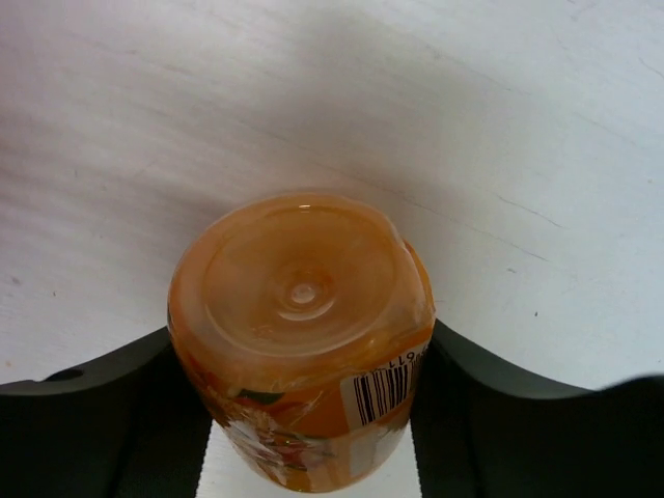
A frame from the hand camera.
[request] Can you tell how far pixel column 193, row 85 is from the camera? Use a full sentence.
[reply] From the lens, pixel column 193, row 85 is about 12.0 cm away.
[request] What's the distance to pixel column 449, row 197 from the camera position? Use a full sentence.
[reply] Looking through the camera, pixel column 449, row 197 is about 13.9 cm away.
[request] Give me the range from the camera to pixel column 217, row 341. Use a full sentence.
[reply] Pixel column 217, row 341 has a depth from the camera of 9.6 cm.
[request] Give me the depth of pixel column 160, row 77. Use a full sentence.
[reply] In camera coordinates, pixel column 160, row 77 has a depth of 11.9 cm.
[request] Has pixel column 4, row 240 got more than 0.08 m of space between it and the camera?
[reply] Yes
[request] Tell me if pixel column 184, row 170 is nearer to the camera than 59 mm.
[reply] No
